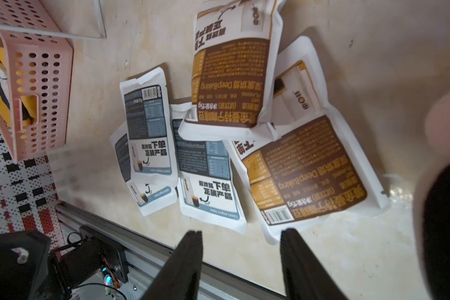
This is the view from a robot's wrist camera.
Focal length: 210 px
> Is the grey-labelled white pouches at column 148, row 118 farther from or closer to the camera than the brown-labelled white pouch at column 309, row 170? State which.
Farther.
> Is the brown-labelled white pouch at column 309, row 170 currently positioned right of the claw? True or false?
True.
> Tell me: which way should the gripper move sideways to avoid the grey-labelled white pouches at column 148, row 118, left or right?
Right.
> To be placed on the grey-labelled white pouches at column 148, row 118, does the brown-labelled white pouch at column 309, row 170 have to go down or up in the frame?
Up.
